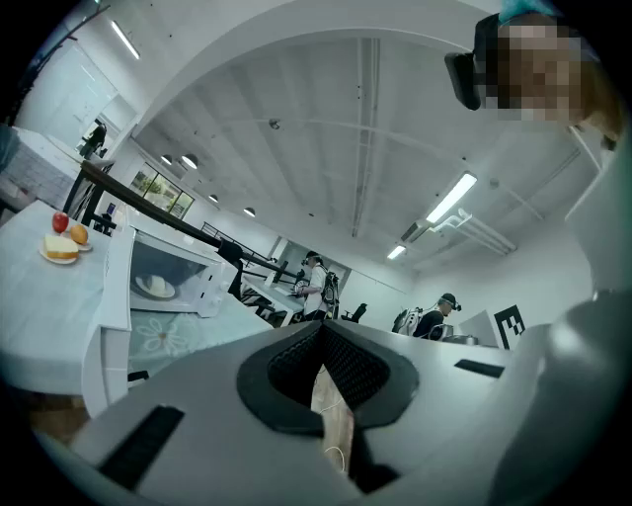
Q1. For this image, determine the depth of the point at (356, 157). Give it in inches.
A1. 99.4 inches

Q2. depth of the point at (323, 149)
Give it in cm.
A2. 280.7 centimeters

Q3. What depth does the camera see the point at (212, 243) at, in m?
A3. 1.231 meters

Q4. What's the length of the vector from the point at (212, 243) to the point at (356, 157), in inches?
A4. 108.3 inches

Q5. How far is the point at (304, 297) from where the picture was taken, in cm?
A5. 206.9 centimeters

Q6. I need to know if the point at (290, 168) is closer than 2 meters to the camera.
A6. no

